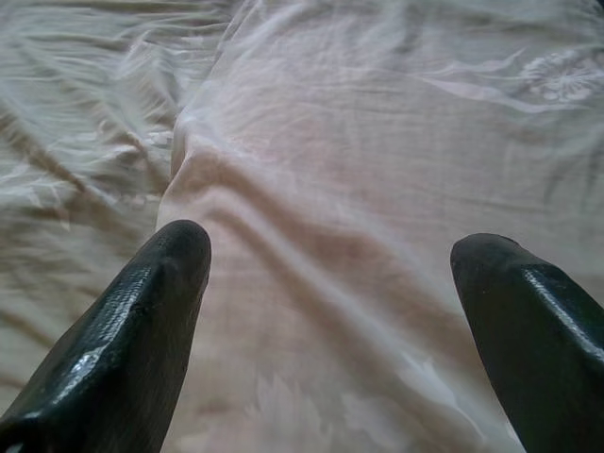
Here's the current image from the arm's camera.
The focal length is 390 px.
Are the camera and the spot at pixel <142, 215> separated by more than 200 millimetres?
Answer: Yes.
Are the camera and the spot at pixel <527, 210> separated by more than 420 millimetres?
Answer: No.
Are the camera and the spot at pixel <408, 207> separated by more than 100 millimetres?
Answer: Yes.
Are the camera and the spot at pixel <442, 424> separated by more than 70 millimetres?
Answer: Yes.
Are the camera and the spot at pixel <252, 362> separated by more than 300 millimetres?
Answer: No.
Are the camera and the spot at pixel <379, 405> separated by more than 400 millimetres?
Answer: No.
